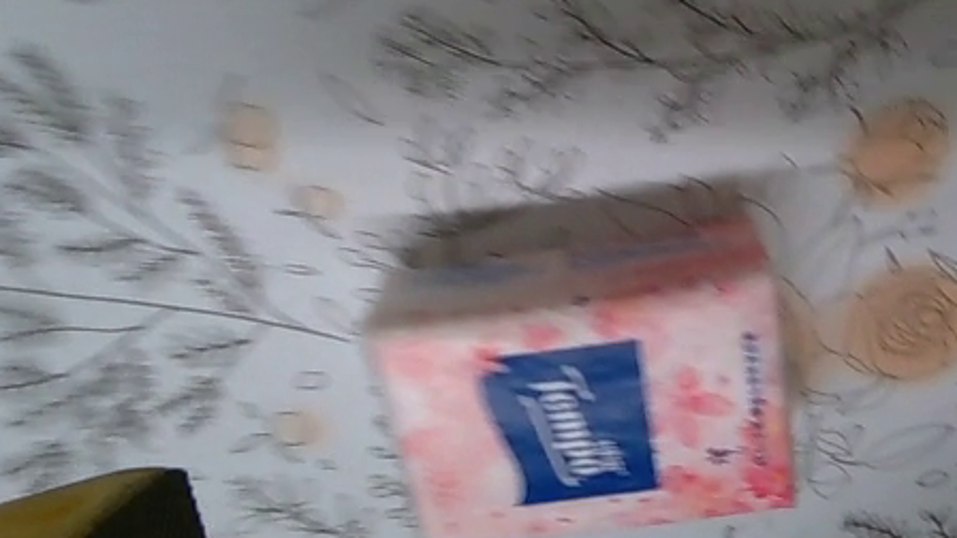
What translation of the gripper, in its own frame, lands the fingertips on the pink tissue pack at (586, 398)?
Left 0.1 in, down 1.1 in and forward 2.0 in
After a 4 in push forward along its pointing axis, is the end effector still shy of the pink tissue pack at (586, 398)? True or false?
False
